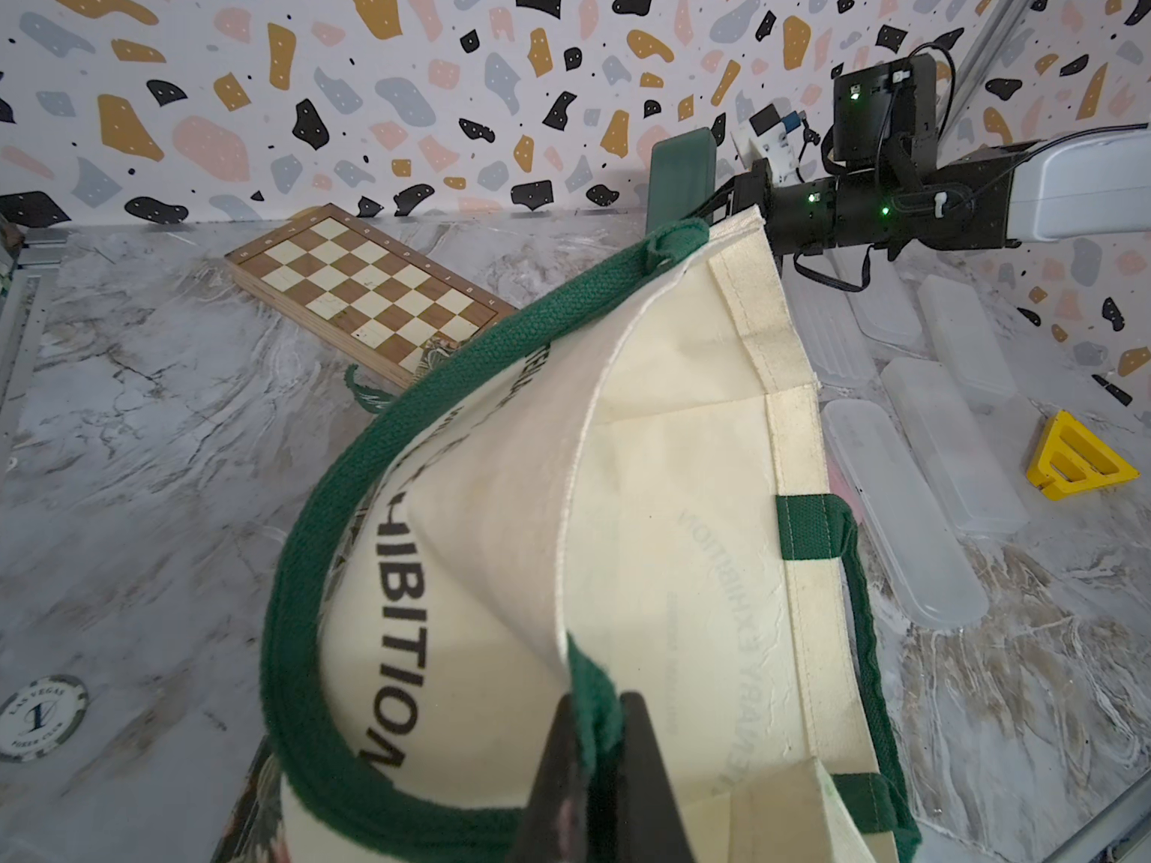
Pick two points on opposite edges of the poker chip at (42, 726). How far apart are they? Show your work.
Real size ≈ 3.9 cm
Endpoints: (19, 690), (56, 748)
Size in pixels = √((56 − 19)² + (748 − 690)²) = 69 px
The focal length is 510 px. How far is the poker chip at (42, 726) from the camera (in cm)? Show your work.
Distance = focal length × real size / size in pixels = 510 × 3.9 / 69 = 28.8 cm
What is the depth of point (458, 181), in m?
0.607
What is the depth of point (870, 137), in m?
0.397
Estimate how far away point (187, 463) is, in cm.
36.6
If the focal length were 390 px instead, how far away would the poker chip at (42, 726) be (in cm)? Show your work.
Distance = focal length × real size / size in pixels = 390 × 3.9 / 69 = 22.0 cm
